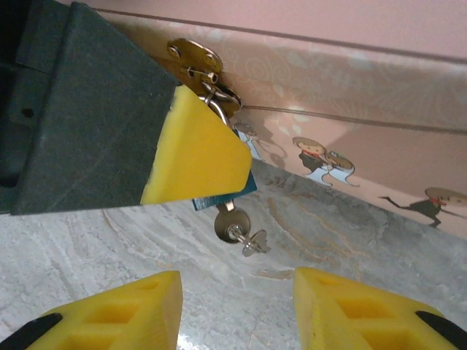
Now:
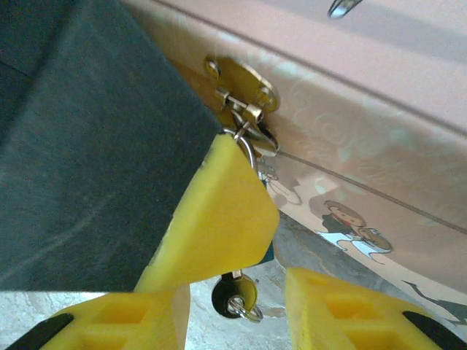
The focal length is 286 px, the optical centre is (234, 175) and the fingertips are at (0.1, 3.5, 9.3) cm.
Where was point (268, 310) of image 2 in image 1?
[278, 274]
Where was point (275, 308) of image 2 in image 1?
[284, 271]
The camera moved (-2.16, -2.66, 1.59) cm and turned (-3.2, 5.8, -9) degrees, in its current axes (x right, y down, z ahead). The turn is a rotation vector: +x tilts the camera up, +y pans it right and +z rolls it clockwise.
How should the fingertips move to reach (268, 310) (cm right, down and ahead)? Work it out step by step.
Same point in image 1: (278, 274)
Lens distortion: small
With the camera's turn undone = (278, 274) rotated by (3.2, -5.8, 9) degrees = (234, 259)
Parallax in y = 259 - 310 = -51 px
Pixels from centre = 259 - 175 = 84 px
Depth = (focal length * move down - pixels from centre * move ahead) / parallax = (286 * (-2.66) - 84 * 1.59) / (-51) = (-760.76 - 133.56) / (-51) = -894.32 / (-51) = 17.5 cm
Right of the camera = (x - centre x) * depth / focal length = (268 - 234) * 17.5 / 286 = 2.1 cm
Down from the camera = (y - centre y) * depth / focal length = (310 - 175) * 17.5 / 286 = 8.3 cm
From the fingertips = (right, down, depth) - fingertips = (2.1, 8.3, 17.5) - (0.1, 3.5, 9.3) = (2.0, 4.8, 8.2) cm
Is that point where the fingertips would close? no
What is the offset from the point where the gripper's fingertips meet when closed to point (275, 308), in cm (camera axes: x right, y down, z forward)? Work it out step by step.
Same point in image 1: (284, 271)
Lens distortion: small
With the camera's turn undone = (284, 271) rotated by (3.2, -5.8, 9) degrees = (240, 257)
Parallax in y = 257 - 308 = -51 px
Pixels from centre = 257 - 175 = 82 px
Depth = (focal length * move down - pixels from centre * move ahead) / parallax = (286 * (-2.66) - 82 * 1.59) / (-51) = (-760.76 - 130.38) / (-51) = -891.14 / (-51) = 17.5 cm
Right of the camera = (x - centre x) * depth / focal length = (275 - 234) * 17.5 / 286 = 2.5 cm
Down from the camera = (y - centre y) * depth / focal length = (308 - 175) * 17.5 / 286 = 8.1 cm
From the fingertips = (right, down, depth) - fingertips = (2.5, 8.1, 17.5) - (0.1, 3.5, 9.3) = (2.4, 4.6, 8.2) cm
Is that point where the fingertips would close? no
